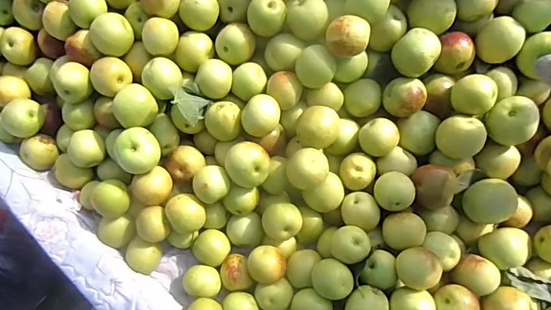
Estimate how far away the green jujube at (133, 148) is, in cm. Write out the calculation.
Edges: (112, 151), (161, 151)
Actual size ≈ 4.5 cm
Size in pixels = 161 - 112 = 49 px
Focal length ≈ 420 px
Distance = focal length × actual size / size in pixels = 420 × 4.5 / 49 = 38.6 cm
